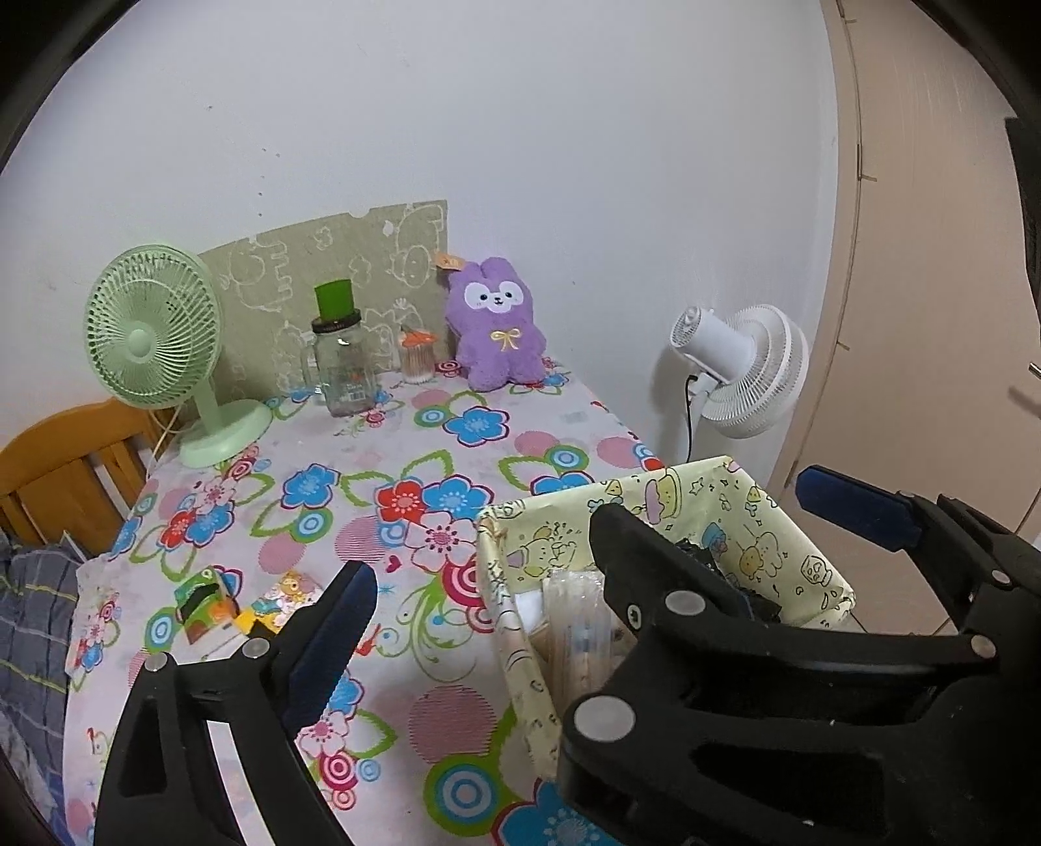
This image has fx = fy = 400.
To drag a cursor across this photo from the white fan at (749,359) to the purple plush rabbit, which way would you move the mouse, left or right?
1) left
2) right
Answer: 1
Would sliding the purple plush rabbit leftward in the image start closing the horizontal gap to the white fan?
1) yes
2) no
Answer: 2
